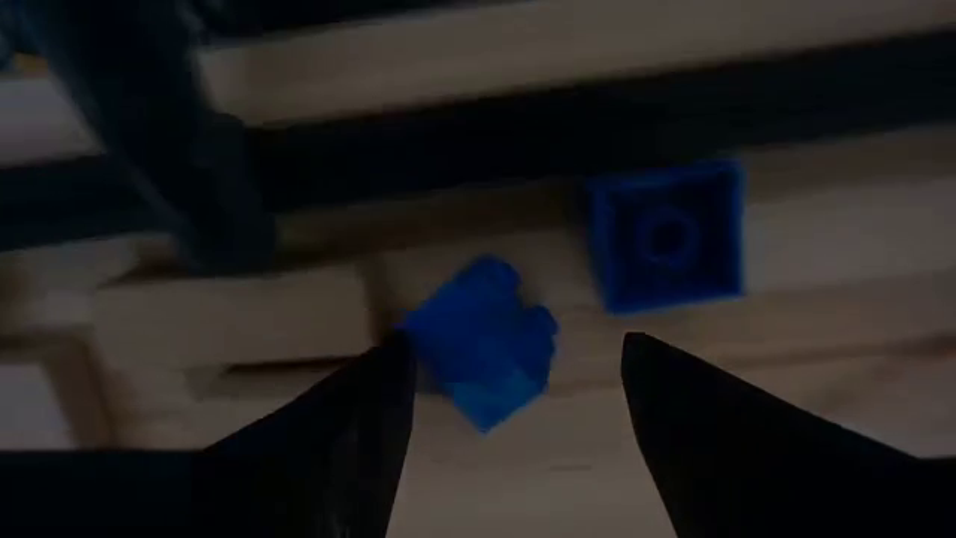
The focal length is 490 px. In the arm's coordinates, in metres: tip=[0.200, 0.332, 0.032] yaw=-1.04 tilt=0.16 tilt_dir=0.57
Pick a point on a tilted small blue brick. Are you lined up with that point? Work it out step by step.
Tilted small blue brick: at (481, 342)
Going straight down, the gripper lands at: (526, 357)
Error right in the picture ~ -0.010 m
Error up in the picture ~ 0.004 m
Picture right, in the arm's axes = (cos(yaw), sin(yaw)) = (cos(-1.04), sin(-1.04)) = (0.506, -0.862)
Picture up, in the arm's axes = (-sin(yaw), cos(yaw)) = (0.862, 0.506)
Move = error right * picture right + error up * picture up = -0.010 * (0.506, -0.862) + 0.004 * (0.862, 0.506) = (-0.002, 0.011) m
Target = tip + move = (0.200, 0.332) + (-0.002, 0.011) = (0.198, 0.343) m
Length of the move = sqrt((-0.002)**2 + 0.011**2) = 0.011 m
Lined up (within 0.02 m)? 0.011 < 0.02, so yes
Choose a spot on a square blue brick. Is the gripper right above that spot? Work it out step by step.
Square blue brick: at (665, 236)
Going straight down, the gripper lands at: (526, 357)
Error right in the picture ~ 0.032 m
Error up in the picture ~ 0.027 m
Picture right, in the arm's axes = (cos(yaw), sin(yaw)) = (cos(-1.04), sin(-1.04)) = (0.506, -0.862)
Picture up, in the arm's axes = (-sin(yaw), cos(yaw)) = (0.862, 0.506)
Move = error right * picture right + error up * picture up = 0.032 * (0.506, -0.862) + 0.027 * (0.862, 0.506) = (0.039, -0.014) m
Target = tip + move = (0.200, 0.332) + (0.039, -0.014) = (0.239, 0.318) m
Length of the move = sqrt(0.039**2 + (-0.014)**2) = 0.041 m
Lined up (within 0.02 m)? 0.041 >= 0.02, so no
